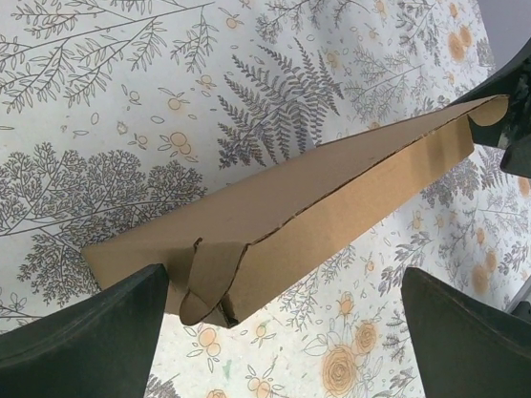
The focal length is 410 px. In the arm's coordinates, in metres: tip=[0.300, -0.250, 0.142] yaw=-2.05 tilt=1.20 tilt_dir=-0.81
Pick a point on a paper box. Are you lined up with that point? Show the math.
Paper box: pixel (238, 243)
Going straight down, the gripper lands at: (286, 273)
Error right in the image ~ -0.023 m
Error up in the image ~ 0.008 m
Image right, in the arm's axes = (cos(yaw), sin(yaw)) = (cos(-2.05), sin(-2.05)) = (-0.461, -0.887)
Image up, in the arm's axes = (-sin(yaw), cos(yaw)) = (0.887, -0.461)
Move = error right * image right + error up * image up = -0.023 * (-0.461, -0.887) + 0.008 * (0.887, -0.461) = (0.018, 0.017) m
New position = tip + move = (0.300, -0.250) + (0.018, 0.017) = (0.318, -0.233) m
Distance to move = sqrt(0.018**2 + 0.017**2) = 0.025 m
Lined up (within 0.02 m)? 0.025 >= 0.02, so no
